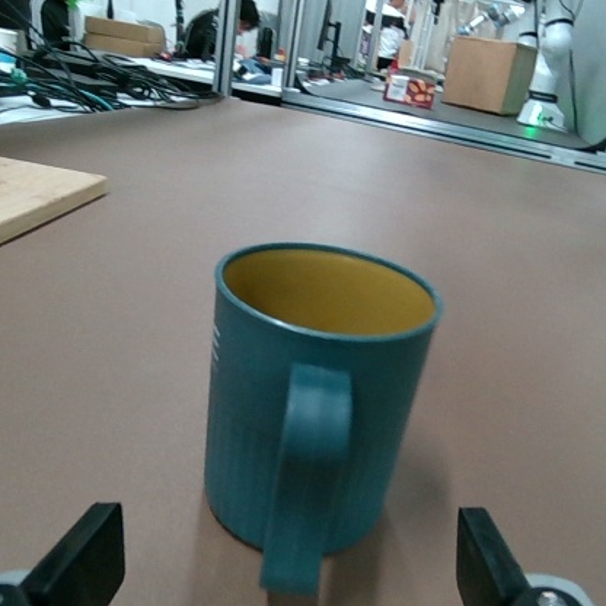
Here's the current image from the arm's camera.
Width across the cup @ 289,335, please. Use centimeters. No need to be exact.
A grasp on the cup @ 289,335 requires a jaw opening of about 7 cm.

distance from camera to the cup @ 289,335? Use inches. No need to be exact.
In camera coordinates, the cup @ 289,335 has a depth of 7 in.

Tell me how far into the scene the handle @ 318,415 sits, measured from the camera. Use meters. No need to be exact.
The estimated depth of the handle @ 318,415 from the camera is 0.15 m.

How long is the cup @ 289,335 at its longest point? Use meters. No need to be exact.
Measured along its longest side, the cup @ 289,335 is about 0.13 m.

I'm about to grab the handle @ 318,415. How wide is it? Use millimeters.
The width of the handle @ 318,415 is 16 mm.

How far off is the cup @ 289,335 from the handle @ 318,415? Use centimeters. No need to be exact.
Straight-line distance, the handle @ 318,415 to the cup @ 289,335: 3 cm.

